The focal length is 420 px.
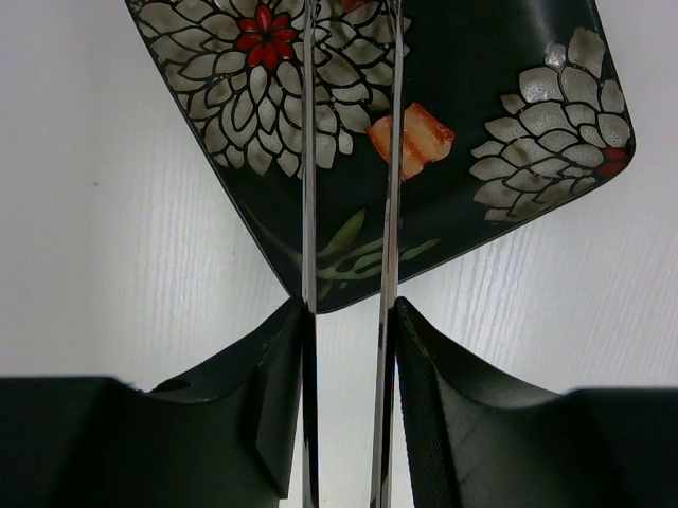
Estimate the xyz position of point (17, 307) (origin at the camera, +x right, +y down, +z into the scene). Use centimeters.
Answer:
(-20.2, 3.3, 25.3)

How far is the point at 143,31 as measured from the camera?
18.9 centimetres

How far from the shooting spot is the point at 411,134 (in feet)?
0.684

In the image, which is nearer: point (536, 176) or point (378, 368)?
point (536, 176)

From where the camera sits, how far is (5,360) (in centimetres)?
26.2

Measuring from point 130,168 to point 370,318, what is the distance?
163mm

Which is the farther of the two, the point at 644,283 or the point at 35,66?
the point at 644,283

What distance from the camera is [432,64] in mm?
209

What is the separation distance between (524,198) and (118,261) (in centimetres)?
23.2

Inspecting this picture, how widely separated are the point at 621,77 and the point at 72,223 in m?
0.315

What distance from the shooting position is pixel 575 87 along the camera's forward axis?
7.92 inches

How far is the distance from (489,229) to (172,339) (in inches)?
7.84

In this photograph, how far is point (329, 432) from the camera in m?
0.272

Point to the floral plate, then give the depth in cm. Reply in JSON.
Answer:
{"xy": [477, 54], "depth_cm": 20.6}

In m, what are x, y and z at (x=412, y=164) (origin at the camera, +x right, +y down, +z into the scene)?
(0.035, -0.046, 0.212)

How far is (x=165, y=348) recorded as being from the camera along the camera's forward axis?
0.849 ft

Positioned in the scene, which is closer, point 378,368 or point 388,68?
point 388,68

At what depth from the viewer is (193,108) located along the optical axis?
201 millimetres
